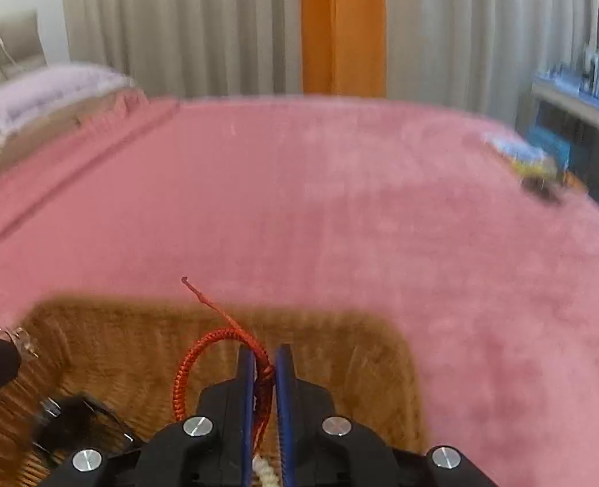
- nearer the camera, the spot at pixel x=239, y=253 or the spot at pixel x=76, y=23: The spot at pixel x=239, y=253.
- the spot at pixel x=425, y=457 distance from lens: 0.067 m.
- the spot at pixel x=421, y=251 depth estimate: 0.393 m.
- distance between the spot at pixel x=421, y=251 and the spot at pixel x=91, y=223: 0.447 m.
- the spot at pixel x=425, y=457 ↔ the spot at pixel x=76, y=23 distance: 2.407 m.
- the spot at pixel x=529, y=460 depth from viewpoint: 0.179 m.
- range the spot at pixel x=529, y=460 to the spot at pixel x=378, y=61: 1.788 m.
